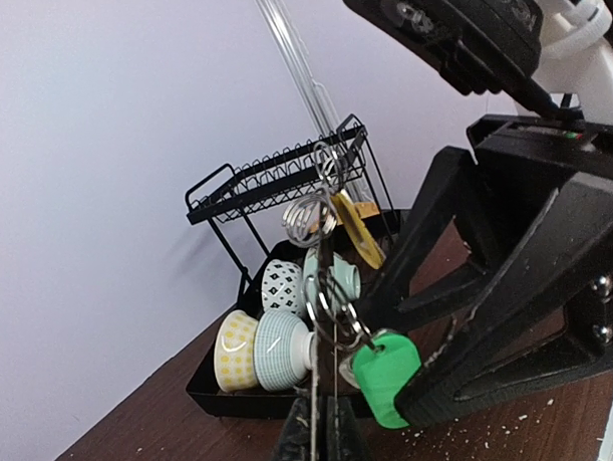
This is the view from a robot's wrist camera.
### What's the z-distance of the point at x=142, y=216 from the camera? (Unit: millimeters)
Roughly 611 millimeters.

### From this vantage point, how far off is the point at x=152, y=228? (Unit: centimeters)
Its depth is about 62.4 centimeters.

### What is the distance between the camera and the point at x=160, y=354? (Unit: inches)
It's about 24.6 inches away.

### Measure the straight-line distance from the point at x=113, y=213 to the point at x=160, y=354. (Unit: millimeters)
Roughly 299 millimeters in a straight line.

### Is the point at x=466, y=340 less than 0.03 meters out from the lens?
Nope

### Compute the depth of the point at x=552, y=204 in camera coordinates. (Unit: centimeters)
Somewhere near 6.9 centimeters.

